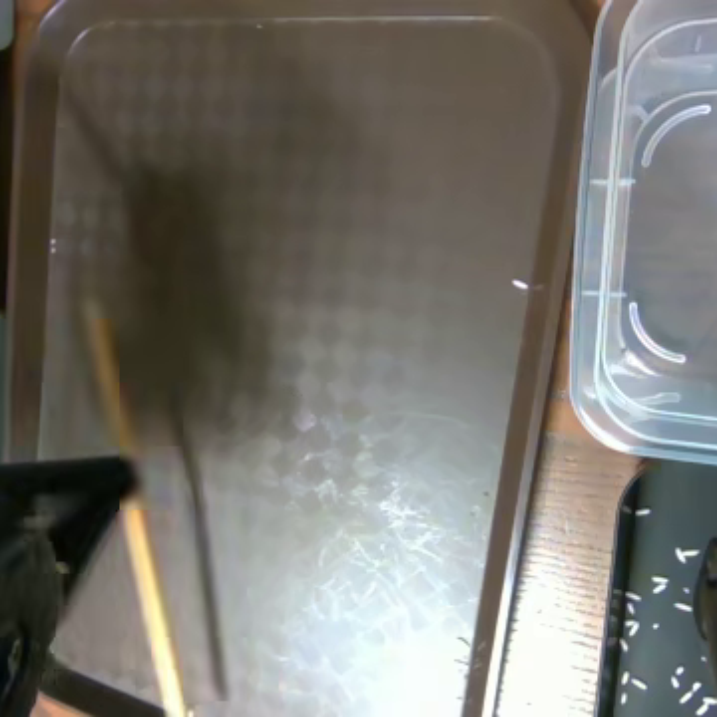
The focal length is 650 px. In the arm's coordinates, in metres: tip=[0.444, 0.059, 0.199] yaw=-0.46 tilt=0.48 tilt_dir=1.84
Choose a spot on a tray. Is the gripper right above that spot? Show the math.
Tray: at (349, 130)
Spot straight below the gripper: (522, 401)
Offset right in the picture: about -0.081 m
Offset up in the picture: about 0.123 m
Picture right, in the arm's axes = (cos(yaw), sin(yaw)) = (cos(-0.46), sin(-0.46)) = (0.896, -0.444)
Picture up, in the arm's axes = (-sin(yaw), cos(yaw)) = (0.444, 0.896)
Move = offset right * picture right + offset up * picture up = -0.081 * (0.896, -0.444) + 0.123 * (0.444, 0.896) = (-0.018, 0.146) m
Target = tip + move = (0.444, 0.059) + (-0.018, 0.146) = (0.426, 0.205) m
Distance to move = sqrt((-0.018)^2 + 0.146^2) = 0.147 m
Lined up (within 0.02 m)? 0.147 >= 0.02, so no
